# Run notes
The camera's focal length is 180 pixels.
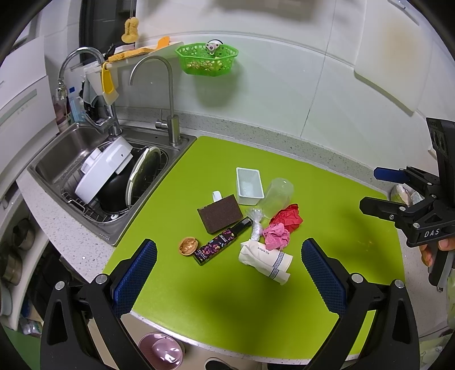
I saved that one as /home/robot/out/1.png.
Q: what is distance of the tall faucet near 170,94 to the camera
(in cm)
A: 38.6 cm
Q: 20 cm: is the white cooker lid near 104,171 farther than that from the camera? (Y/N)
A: Y
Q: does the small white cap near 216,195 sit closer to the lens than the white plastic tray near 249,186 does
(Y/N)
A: Y
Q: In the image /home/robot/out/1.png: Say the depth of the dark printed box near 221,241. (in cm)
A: 28.8 cm
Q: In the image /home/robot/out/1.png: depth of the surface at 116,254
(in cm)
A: 26.1 cm
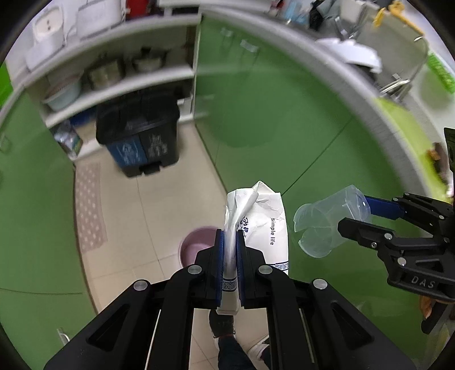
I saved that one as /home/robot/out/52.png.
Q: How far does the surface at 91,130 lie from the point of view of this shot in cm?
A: 80.4 cm
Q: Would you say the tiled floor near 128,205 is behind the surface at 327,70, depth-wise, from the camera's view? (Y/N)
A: Y
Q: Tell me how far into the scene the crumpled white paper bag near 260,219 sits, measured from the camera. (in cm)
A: 12.4 cm
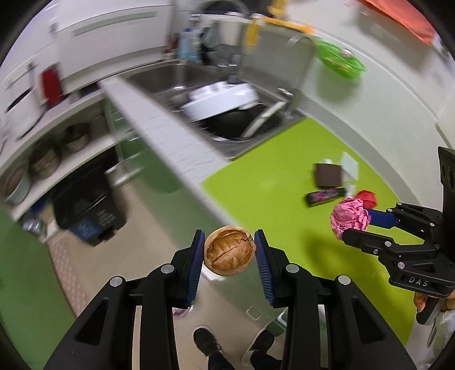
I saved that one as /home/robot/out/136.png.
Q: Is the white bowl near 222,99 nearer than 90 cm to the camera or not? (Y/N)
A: Y
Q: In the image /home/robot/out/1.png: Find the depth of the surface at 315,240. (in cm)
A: 32.8 cm
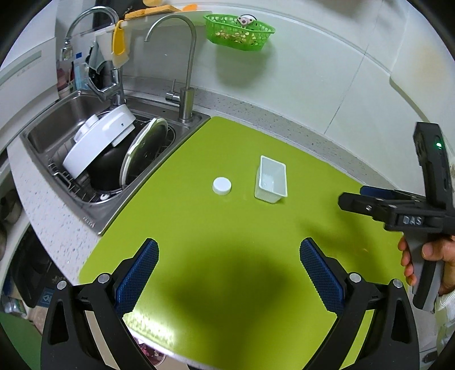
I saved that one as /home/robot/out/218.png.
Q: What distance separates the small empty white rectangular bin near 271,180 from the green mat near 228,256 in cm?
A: 17.8 cm
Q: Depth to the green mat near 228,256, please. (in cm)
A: 23.7 cm
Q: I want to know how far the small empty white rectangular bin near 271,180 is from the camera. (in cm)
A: 34.1 cm
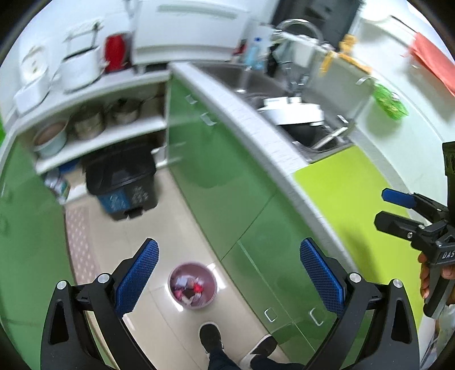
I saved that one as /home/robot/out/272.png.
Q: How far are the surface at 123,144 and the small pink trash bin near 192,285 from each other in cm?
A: 90.8 cm
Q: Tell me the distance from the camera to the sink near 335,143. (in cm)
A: 52.9 cm
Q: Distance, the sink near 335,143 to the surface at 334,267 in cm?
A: 60.2 cm
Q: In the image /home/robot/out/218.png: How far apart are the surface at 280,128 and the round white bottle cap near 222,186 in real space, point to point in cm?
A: 27.5 cm
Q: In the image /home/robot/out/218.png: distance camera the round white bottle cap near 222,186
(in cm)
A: 29.8 cm
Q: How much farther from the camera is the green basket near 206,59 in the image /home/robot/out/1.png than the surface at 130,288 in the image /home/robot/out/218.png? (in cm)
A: 23.2 cm
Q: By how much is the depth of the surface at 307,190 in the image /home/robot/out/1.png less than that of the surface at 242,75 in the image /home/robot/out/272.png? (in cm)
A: 41.8 cm
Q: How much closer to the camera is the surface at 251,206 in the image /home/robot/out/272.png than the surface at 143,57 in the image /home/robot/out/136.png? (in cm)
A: 9.9 cm
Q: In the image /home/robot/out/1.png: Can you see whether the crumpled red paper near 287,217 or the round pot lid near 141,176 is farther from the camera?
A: The round pot lid
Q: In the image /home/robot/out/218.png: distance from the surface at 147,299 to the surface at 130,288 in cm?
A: 15.0 cm
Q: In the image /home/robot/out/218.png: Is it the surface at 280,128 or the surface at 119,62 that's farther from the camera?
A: The surface at 280,128
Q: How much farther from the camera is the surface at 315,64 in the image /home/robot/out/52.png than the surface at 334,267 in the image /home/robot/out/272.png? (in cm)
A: 13.1 cm
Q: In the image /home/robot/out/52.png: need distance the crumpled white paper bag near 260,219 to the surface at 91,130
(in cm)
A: 120.4 cm
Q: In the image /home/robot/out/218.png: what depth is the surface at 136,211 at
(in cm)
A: 24.6 cm
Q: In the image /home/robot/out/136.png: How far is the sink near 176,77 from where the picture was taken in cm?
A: 76.9 cm
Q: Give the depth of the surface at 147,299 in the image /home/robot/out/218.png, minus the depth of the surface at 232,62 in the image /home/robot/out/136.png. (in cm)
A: -35.7 cm
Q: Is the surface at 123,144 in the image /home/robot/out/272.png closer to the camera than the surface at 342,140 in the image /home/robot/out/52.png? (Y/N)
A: N
